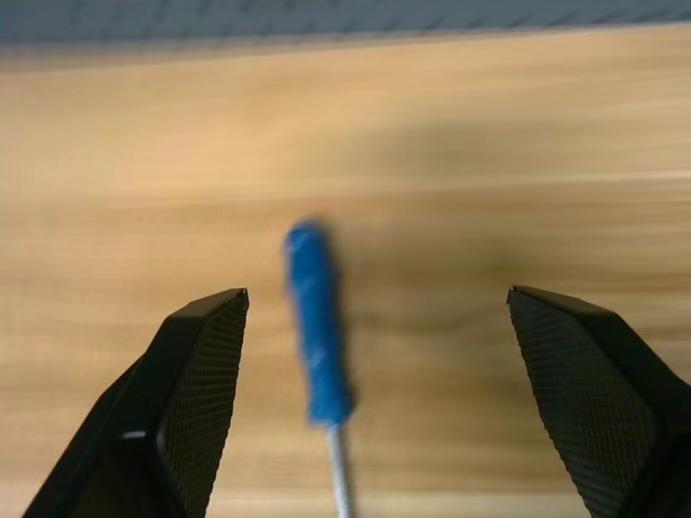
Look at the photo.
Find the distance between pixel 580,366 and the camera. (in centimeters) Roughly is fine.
7 cm.
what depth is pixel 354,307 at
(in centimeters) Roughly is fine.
It's 19 cm away.
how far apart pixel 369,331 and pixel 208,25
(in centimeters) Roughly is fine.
Somewhere around 21 cm.
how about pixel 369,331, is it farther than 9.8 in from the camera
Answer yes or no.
no
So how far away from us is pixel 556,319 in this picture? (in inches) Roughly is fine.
That's 3 in.
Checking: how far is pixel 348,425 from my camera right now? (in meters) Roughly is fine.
The camera is 0.18 m from pixel 348,425.
